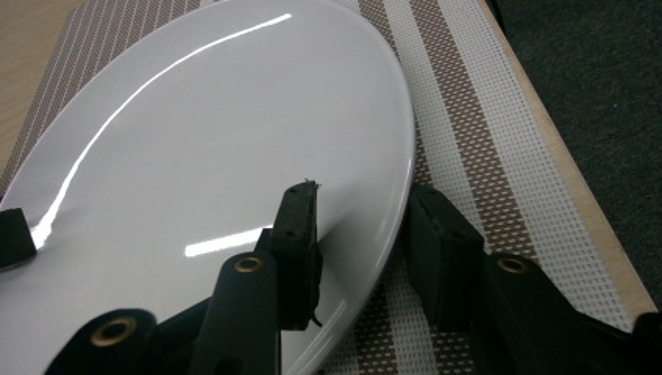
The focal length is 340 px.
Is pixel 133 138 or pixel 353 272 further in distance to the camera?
pixel 133 138

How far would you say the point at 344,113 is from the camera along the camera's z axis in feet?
0.391

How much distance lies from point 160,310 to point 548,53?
95.8 cm

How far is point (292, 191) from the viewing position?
88mm

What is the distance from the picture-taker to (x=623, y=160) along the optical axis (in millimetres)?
649

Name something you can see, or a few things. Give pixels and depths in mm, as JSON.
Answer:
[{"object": "mat", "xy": [469, 100], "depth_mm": 125}]

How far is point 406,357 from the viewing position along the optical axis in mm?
98

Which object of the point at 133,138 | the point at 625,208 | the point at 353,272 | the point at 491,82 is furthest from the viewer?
the point at 625,208

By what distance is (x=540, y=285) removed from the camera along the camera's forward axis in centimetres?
6.1

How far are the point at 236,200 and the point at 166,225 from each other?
1.42 inches

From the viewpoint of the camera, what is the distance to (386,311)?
10.6 centimetres

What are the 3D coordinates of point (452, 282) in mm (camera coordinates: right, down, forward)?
(25, 20, 70)

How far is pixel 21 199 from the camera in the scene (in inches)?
6.73

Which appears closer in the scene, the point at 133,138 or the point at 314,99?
the point at 314,99

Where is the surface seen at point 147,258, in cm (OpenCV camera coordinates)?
(-7.1, 2.8, 13.1)

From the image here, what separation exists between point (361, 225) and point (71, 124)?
0.606 feet

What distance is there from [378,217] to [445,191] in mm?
37

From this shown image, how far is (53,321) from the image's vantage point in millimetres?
126
